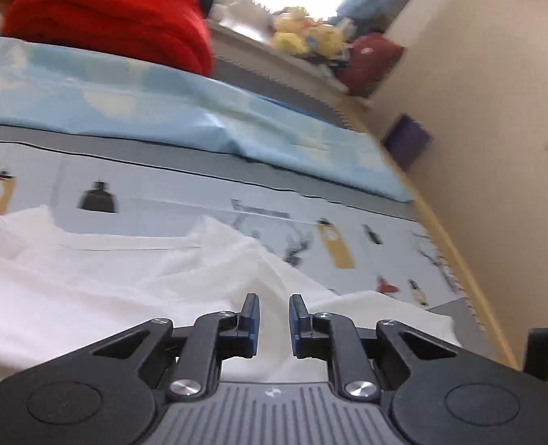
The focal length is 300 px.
At what distance from the camera does the small white long-sleeved shirt near (x=82, y=281) appear?

29.3 centimeters

